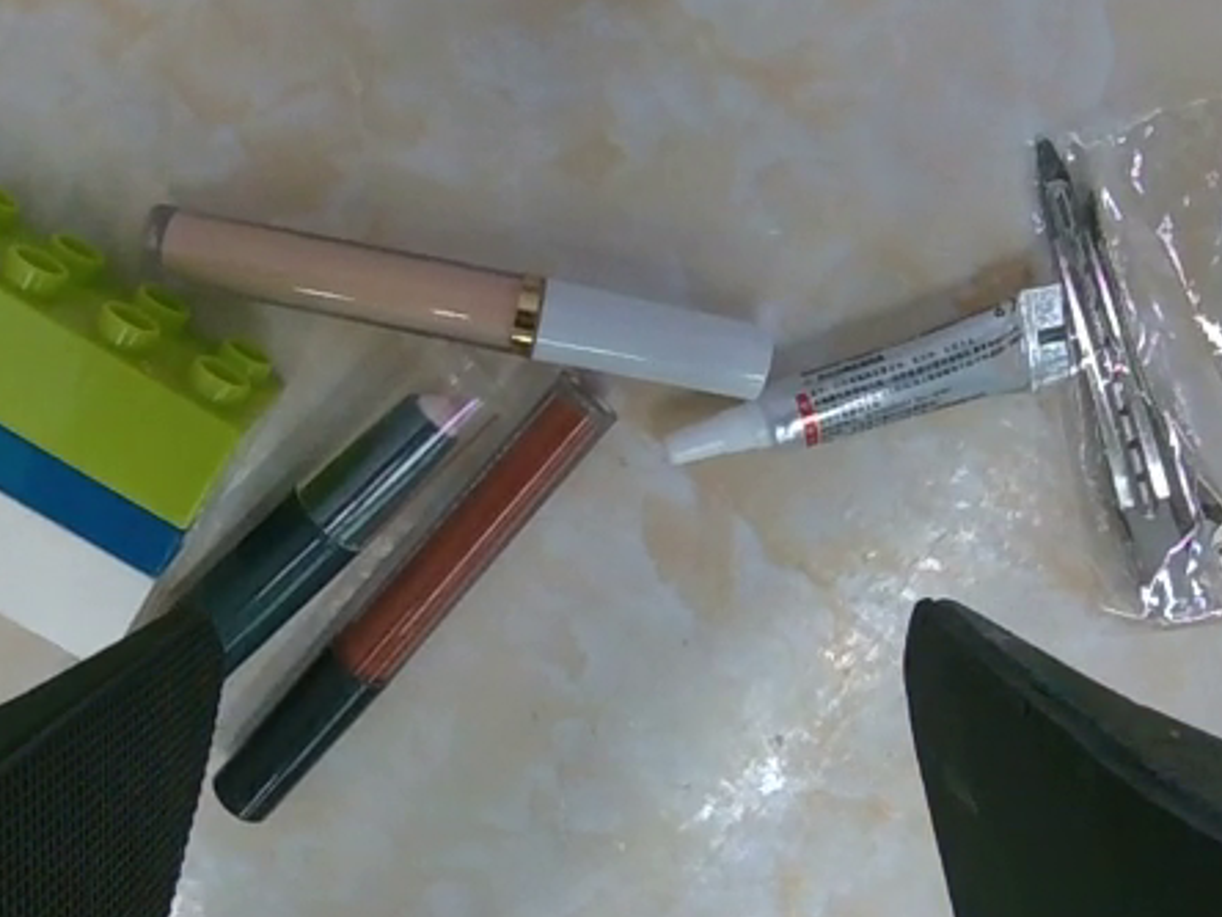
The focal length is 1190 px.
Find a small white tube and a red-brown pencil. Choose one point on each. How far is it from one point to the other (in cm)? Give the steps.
Small white tube: pixel (876, 381), depth ≈ 20.0 cm
Red-brown pencil: pixel (436, 587), depth ≈ 21.1 cm
Offset in the image plane ≈ 8.3 cm
Depth offset = 21.1 - 20.0 = 1.1 cm
Straight-line distance = √(offset in the image plane² + depth offset²) = √(8.3² + 1.1²) = 8.4 cm
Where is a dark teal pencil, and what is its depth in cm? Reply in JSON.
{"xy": [326, 527], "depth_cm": 20.4}
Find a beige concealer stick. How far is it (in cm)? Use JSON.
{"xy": [449, 304], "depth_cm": 19.5}
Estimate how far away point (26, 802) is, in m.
0.094
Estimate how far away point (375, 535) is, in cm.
20.9
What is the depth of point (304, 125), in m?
0.198
